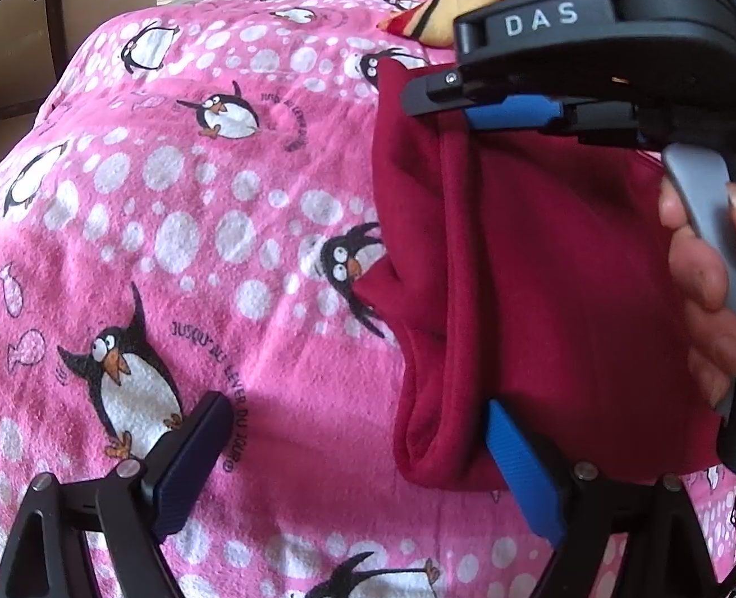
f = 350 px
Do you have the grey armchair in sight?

No.

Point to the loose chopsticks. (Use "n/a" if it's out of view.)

n/a

Tell me the distance between the camera and the pink penguin blanket at (157, 234). Don't use digits. (Use "n/a" if it's out of view.)

Eleven centimetres.

